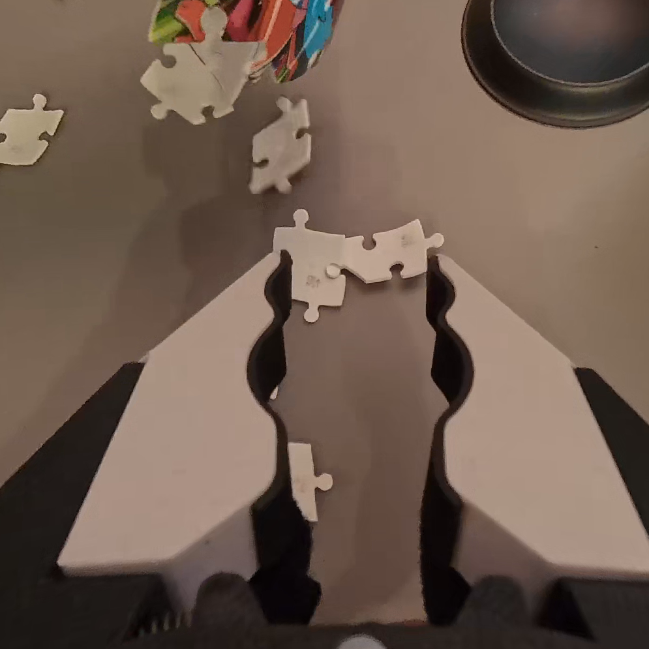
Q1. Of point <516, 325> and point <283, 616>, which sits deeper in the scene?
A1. Of point <516, 325> and point <283, 616>, the one with the larger depth is point <283, 616>.

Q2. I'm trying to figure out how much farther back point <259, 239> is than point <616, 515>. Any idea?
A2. The front-to-back separation from point <616, 515> back to point <259, 239> is 0.147 m.

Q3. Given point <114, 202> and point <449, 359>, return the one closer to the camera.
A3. Of the two, point <114, 202> and point <449, 359>, the one nearest the camera is point <449, 359>.

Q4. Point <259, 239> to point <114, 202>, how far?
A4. In the real scene, point <259, 239> and point <114, 202> are separated by 0.066 m, point to point.

